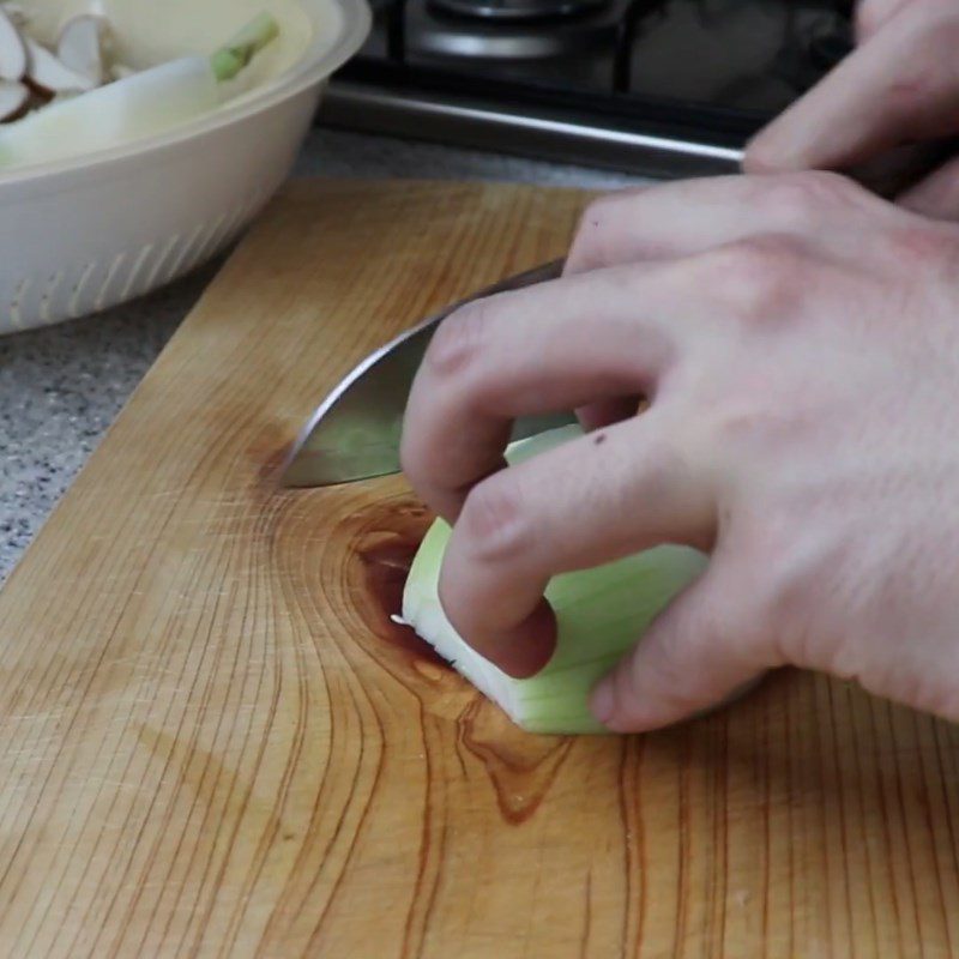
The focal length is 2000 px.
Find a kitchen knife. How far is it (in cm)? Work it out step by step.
Position in the image: (383, 404)
Opposite edges: (284, 481), (562, 265)
Apparent span = sqrt((562 - 284)**2 + (481 - 265)**2) = 352 px
Physical span ~ 10.0 cm
Depth = focal length * physical span / apparent span = 2000 * 10.0 / 352 = 56.8 cm
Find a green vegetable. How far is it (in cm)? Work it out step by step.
Position in the image: (578, 611)
Opposite edges: (436, 650), (703, 568)
Apparent span = sqrt((703 - 436)**2 + (650 - 568)**2) = 279 px
Physical span ~ 7.1 cm
Depth = focal length * physical span / apparent span = 2000 * 7.1 / 279 = 50.9 cm
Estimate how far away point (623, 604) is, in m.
0.509
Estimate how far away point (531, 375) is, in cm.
42.7
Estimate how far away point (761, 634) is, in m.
0.415
